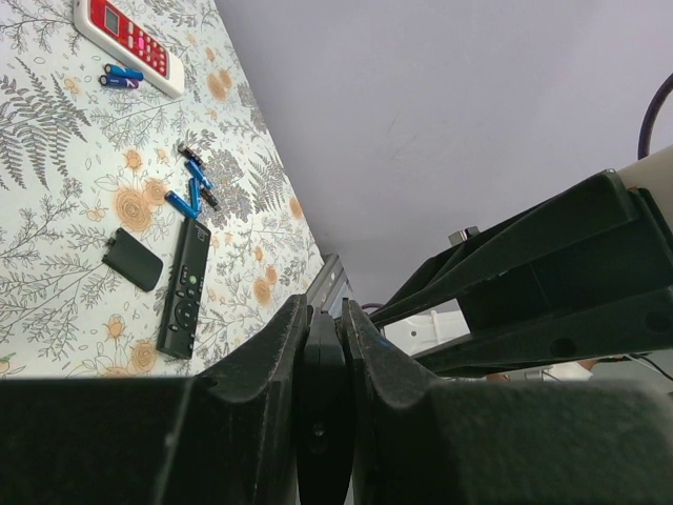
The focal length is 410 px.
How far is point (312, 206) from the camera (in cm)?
80.8
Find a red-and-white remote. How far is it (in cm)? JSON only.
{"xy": [101, 21], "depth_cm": 40.1}
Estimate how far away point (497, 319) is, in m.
0.207
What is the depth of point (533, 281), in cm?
19.0
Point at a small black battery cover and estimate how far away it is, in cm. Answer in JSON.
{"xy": [127, 257], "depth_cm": 37.7}
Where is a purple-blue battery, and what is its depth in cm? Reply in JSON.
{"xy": [183, 207], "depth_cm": 45.7}
